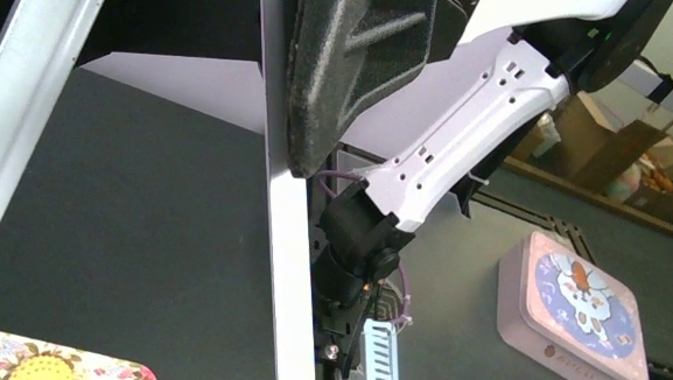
The picture puts pixel (x=111, y=106) at a depth of 0.65 m.
Of pixel (x=491, y=237) and pixel (x=377, y=324), the one nearer the lens is pixel (x=377, y=324).
The depth of pixel (x=566, y=215) is 2.96 m.
distance from pixel (x=377, y=324) to pixel (x=605, y=219) is roughly 2.99 m
The estimated depth of pixel (x=531, y=353) from the camera is 0.67 m.
